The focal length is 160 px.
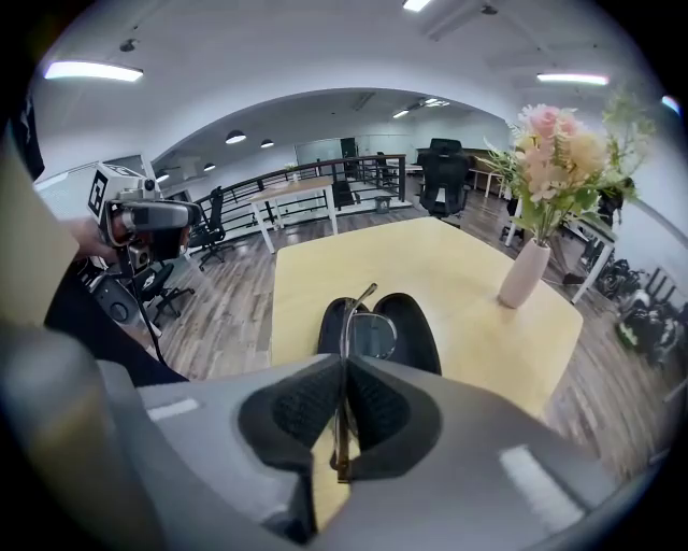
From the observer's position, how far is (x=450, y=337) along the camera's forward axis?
0.213m

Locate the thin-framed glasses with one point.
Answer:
[369,333]

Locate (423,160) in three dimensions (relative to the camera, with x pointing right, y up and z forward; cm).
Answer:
(84.9, 126.1, 146.6)

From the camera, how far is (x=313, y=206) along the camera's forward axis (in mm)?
3164

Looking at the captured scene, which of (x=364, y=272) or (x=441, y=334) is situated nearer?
(x=441, y=334)

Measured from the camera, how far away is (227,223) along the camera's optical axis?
9.732 feet

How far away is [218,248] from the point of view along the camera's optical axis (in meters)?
2.367

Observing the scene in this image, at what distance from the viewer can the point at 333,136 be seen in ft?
11.722

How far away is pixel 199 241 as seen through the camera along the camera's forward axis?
2.012m

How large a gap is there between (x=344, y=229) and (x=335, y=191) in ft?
3.672

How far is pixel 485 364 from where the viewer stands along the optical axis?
169mm

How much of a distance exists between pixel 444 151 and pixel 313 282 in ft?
6.132

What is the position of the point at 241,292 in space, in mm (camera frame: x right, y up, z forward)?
(-1122, -180, 1563)

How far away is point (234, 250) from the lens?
7.987ft

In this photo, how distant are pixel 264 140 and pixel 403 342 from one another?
532.6 cm

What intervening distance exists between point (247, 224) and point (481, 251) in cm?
360.6

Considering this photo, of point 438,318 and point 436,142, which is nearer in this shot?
point 438,318
